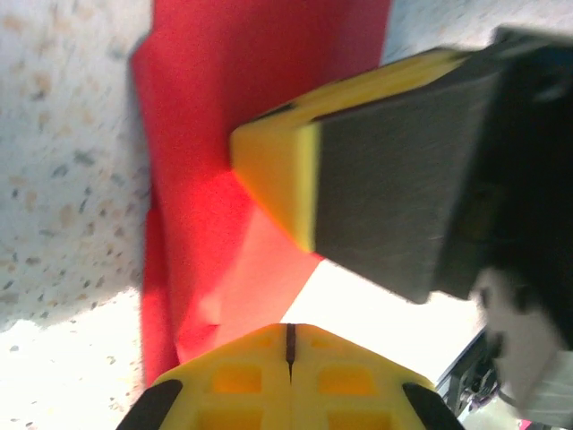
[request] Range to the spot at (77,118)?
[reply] 3.2 in, roughly.
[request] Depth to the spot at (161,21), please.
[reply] It's 3.4 in away.
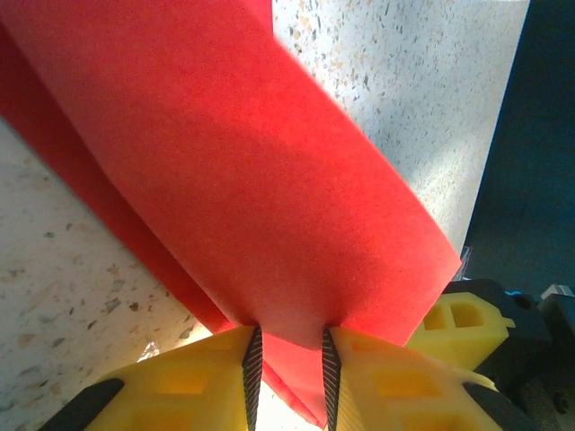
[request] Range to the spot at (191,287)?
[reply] 3.5 in, roughly.
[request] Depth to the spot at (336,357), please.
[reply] It's 2.8 in away.
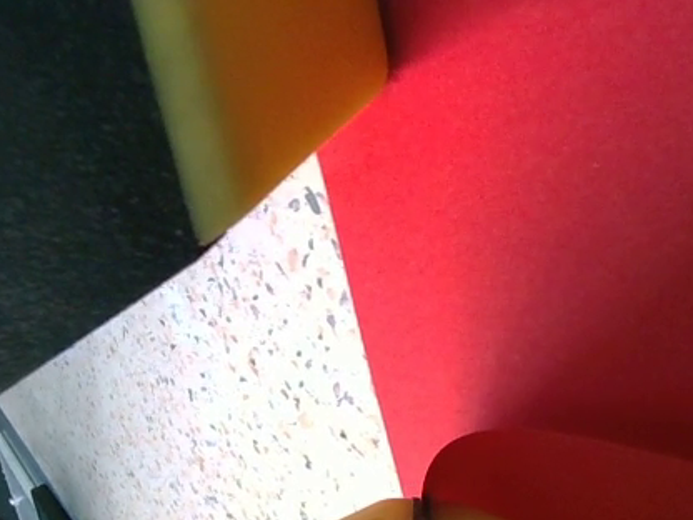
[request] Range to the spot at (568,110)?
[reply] 2.7 in, roughly.
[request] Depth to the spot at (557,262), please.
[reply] It's 3.0 in away.
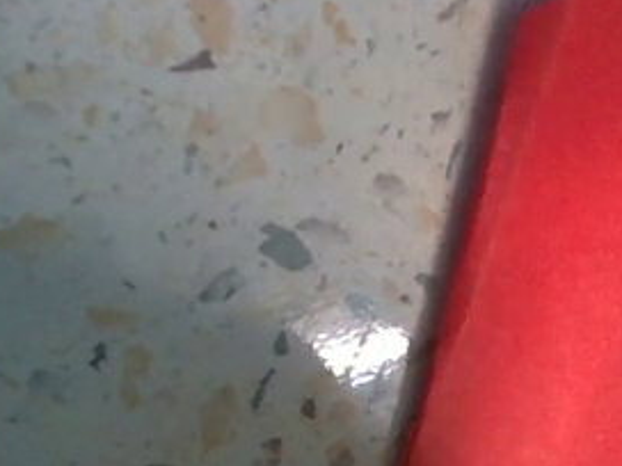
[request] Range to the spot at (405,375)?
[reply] 3.2 in, roughly.
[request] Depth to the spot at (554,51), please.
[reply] It's 3.1 in away.
